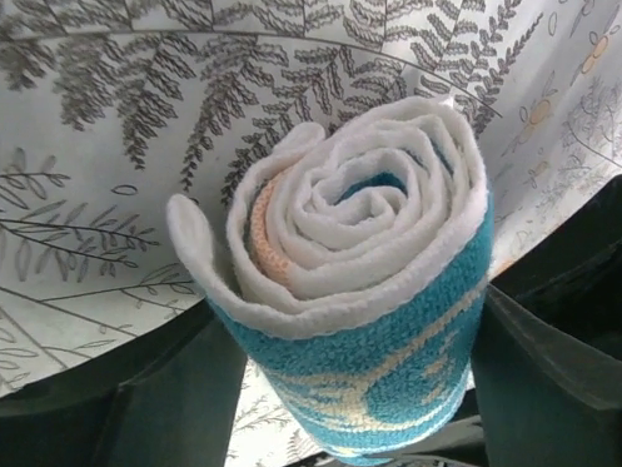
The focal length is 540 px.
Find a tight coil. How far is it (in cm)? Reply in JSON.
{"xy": [359, 251], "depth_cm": 9.9}
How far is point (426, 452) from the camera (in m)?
0.189
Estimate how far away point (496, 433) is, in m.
0.112
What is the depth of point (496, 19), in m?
0.155
